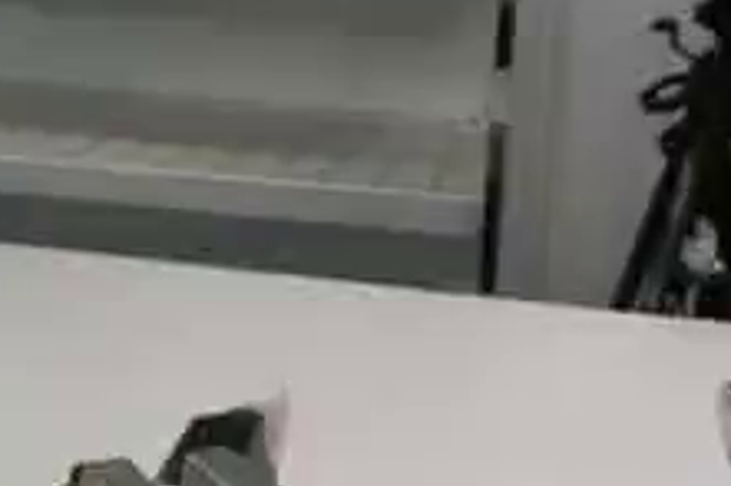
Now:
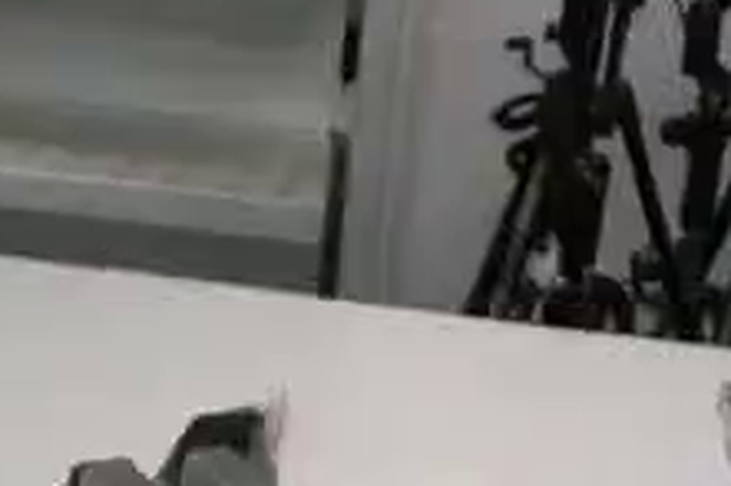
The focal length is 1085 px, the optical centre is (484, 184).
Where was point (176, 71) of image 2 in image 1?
[324, 67]
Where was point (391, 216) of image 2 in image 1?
[539, 203]
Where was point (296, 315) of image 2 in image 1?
[481, 316]
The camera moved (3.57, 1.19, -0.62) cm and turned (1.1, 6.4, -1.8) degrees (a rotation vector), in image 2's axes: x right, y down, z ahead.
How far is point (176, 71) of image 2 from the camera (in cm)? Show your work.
Match in image 1: (324, 67)
Lens distortion: small
Without the rotation = (324, 67) rotated by (-1.1, -6.4, 1.8) degrees = (202, 79)
Disparity in x = 202 - 176 = 26 px
Pixels from centre = 202 - 484 = -282 px
Depth = (focal length * move right - pixels from centre * move ahead) / disparity = (1085 * 3.57 - (-282) * (-0.62)) / 26 = (3873.45 - 174.84) / 26 = 3698.61 / 26 = 142.3 cm
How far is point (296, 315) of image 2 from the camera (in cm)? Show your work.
Match in image 1: (481, 316)
Lens distortion: small
Without the rotation = (481, 316) rotated by (-1.1, -6.4, 1.8) degrees = (355, 336)
Disparity in x = 355 - 296 = 59 px
Pixels from centre = 355 - 484 = -129 px
Depth = (focal length * move right - pixels from centre * move ahead) / disparity = (1085 * 3.57 - (-129) * (-0.62)) / 59 = (3873.45 - 79.98) / 59 = 3793.47 / 59 = 64.3 cm
